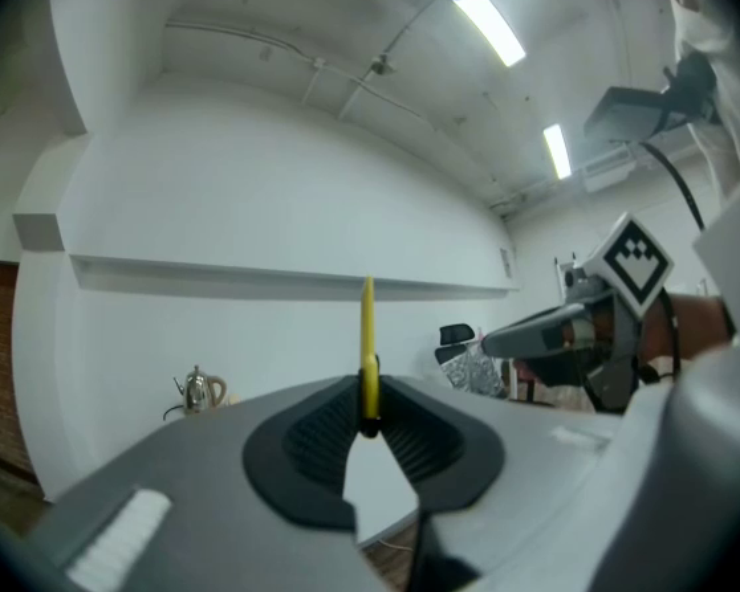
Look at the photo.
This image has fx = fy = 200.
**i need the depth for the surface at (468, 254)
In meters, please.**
2.244 meters

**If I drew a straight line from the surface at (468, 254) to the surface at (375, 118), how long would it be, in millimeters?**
1798 millimeters

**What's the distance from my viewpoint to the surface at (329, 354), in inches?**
48.0 inches

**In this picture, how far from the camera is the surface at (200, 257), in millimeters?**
743 millimeters

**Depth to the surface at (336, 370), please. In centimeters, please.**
123.2 centimeters

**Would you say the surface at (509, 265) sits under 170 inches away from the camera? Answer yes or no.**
yes

